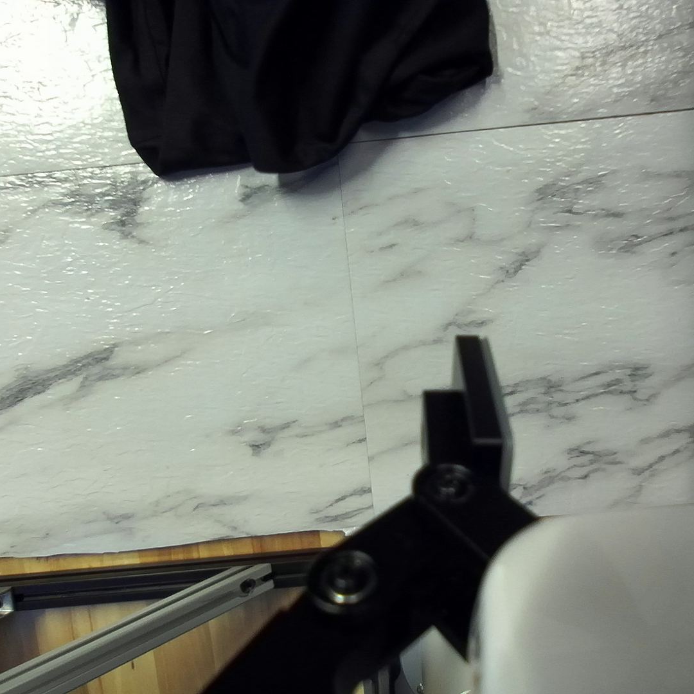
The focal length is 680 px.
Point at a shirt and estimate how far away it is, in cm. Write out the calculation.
Location: (295, 76)
Edges: (117, 88), (466, 88)
Apparent size = 466 − 117 = 349 px
Actual size ≈ 22.8 cm
Distance = focal length × actual size / apparent size = 680 × 22.8 / 349 = 44.4 cm
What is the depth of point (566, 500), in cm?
49.4
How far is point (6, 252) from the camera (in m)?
0.463
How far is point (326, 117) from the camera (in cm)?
43.8
